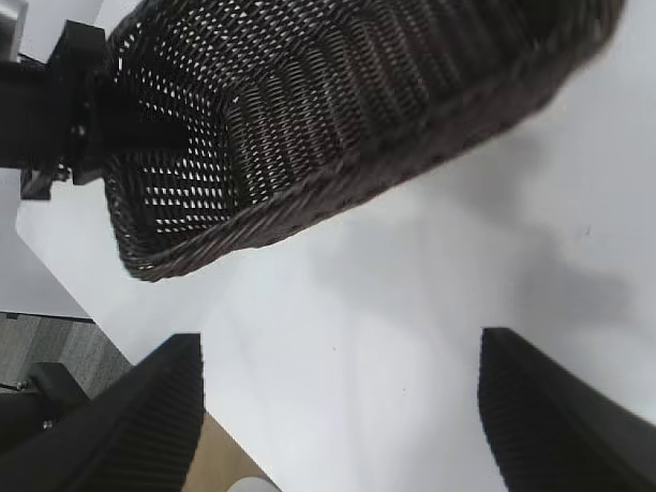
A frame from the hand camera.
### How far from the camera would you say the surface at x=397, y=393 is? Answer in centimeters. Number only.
35.0

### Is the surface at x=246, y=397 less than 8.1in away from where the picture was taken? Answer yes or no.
No.

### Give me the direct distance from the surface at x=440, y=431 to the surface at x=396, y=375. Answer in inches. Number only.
1.7

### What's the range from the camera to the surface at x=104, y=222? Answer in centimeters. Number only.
63.2

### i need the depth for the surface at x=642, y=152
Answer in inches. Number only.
11.8

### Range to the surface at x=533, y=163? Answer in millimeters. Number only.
333

